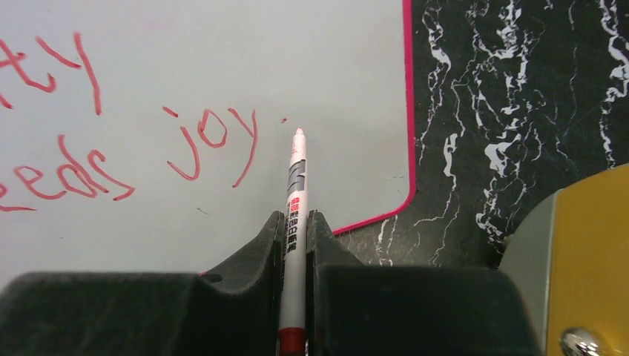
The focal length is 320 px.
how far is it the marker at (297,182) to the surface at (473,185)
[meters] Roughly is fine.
0.26
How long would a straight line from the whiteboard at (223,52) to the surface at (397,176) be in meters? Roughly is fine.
0.17
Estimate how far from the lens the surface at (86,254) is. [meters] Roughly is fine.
0.26
